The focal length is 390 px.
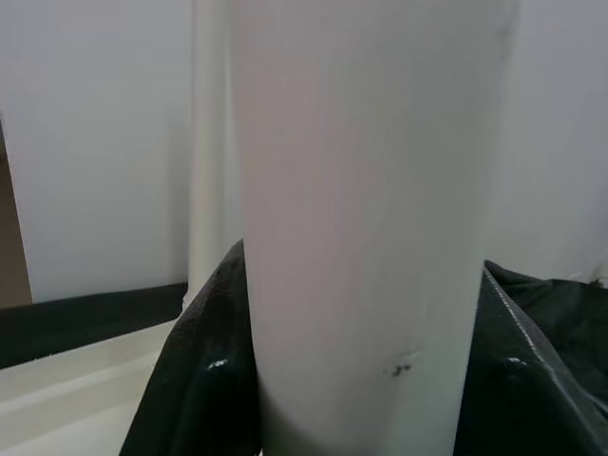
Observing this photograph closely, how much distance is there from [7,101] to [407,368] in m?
0.42

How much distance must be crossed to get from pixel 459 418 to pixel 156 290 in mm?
422

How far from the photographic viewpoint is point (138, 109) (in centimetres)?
37.8

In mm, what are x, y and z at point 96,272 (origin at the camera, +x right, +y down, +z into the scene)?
(-218, 50, 397)

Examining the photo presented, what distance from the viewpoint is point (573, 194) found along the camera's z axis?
2.620ft

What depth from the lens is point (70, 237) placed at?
1.239 feet

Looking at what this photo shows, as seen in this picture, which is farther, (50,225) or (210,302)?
(50,225)

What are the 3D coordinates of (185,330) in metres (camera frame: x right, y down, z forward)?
(-0.019, 0.017, 0.060)

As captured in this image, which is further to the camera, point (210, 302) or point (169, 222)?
point (169, 222)

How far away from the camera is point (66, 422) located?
304 millimetres

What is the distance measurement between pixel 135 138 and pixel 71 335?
8.49 inches

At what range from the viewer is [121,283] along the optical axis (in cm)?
41.2

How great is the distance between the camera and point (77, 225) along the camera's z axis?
1.239 ft

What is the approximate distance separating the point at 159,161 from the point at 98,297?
6.25 inches

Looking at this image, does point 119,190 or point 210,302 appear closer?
point 210,302

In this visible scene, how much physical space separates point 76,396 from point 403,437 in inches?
14.42

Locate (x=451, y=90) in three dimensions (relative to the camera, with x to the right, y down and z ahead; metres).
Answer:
(0.020, -0.018, 0.053)

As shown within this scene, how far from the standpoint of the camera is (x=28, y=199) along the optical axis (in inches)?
13.93

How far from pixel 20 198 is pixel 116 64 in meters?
0.15

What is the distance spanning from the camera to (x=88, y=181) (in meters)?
0.37

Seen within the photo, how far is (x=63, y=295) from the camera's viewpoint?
391mm
